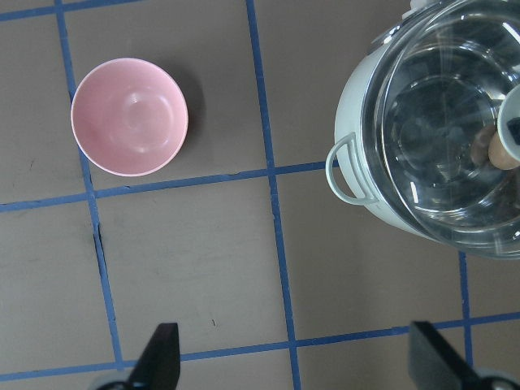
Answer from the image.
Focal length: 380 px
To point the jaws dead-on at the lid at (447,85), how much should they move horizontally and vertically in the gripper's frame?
Shift 20.4 centimeters right and 15.6 centimeters up.
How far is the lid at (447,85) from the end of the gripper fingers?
About 39.1 centimeters from the lid at (447,85).
